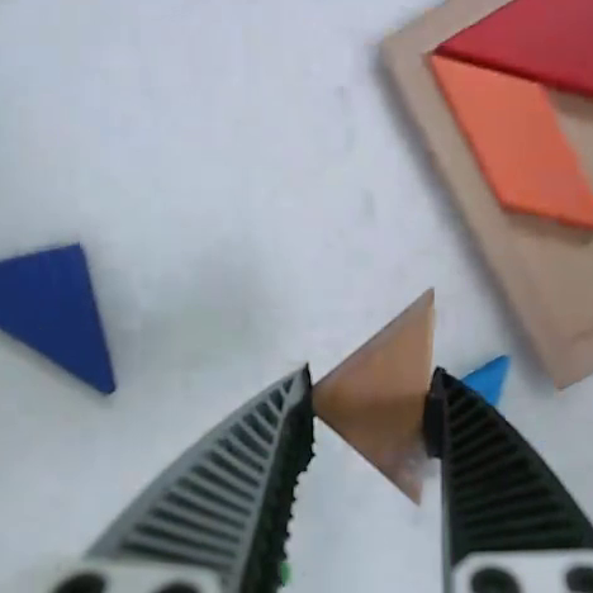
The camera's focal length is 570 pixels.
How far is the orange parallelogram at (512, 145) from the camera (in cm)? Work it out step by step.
Real span ~ 2.5 cm
Edge pixels: (478, 163), (558, 123)
Span in pixels = sqrt((558 - 478)**2 + (163 - 123)**2) = 89 px
Depth = focal length * real span / span in pixels = 570 * 2.5 / 89 = 16.0 cm
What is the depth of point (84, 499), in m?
0.19
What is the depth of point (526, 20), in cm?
16.0
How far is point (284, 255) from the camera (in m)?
0.18
